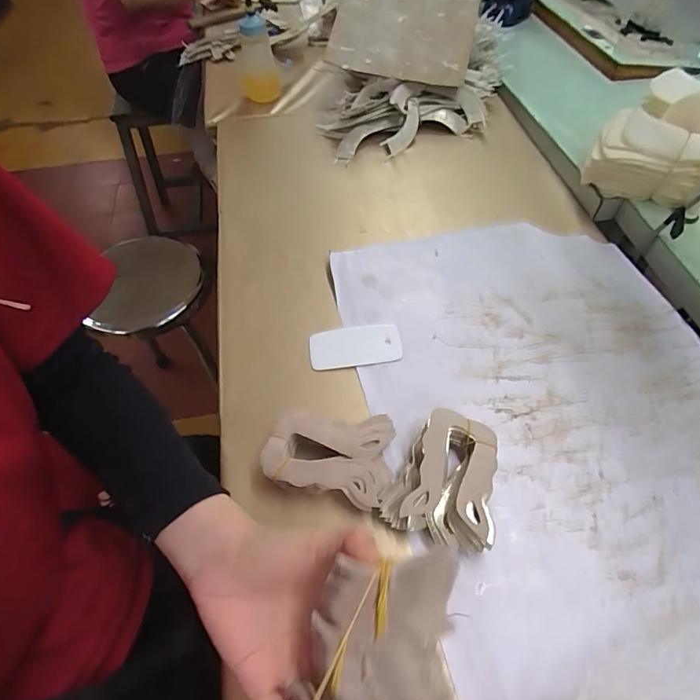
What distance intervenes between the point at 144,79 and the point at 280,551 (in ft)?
4.001

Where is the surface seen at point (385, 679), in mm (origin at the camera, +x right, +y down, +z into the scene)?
(18, 164, 222)

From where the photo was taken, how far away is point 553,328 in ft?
1.699

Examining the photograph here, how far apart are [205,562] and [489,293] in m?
0.425

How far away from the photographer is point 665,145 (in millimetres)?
555

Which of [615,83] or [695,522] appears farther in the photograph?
[615,83]

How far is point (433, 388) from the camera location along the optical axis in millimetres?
477

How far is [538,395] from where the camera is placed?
46.7cm

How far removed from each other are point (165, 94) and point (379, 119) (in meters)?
0.689

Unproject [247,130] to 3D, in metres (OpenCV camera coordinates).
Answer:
(-0.175, -0.373, 0.758)

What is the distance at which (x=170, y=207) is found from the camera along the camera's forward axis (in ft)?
5.399

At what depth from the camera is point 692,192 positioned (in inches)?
21.54

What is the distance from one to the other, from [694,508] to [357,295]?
399 millimetres

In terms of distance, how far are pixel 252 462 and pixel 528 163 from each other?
0.596 metres

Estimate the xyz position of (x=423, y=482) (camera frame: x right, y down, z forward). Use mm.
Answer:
(65, 117, 392)

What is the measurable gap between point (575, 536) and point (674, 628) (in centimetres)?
8.8

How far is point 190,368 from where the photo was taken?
102.6cm

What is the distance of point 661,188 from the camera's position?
563 millimetres

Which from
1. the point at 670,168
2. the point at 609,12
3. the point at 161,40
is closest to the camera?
the point at 670,168

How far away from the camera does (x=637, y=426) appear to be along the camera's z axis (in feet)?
1.464

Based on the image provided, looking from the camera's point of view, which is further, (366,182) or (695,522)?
(366,182)

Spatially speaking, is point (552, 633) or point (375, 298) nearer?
point (552, 633)

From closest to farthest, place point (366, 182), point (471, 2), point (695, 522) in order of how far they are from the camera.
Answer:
point (695, 522) < point (366, 182) < point (471, 2)
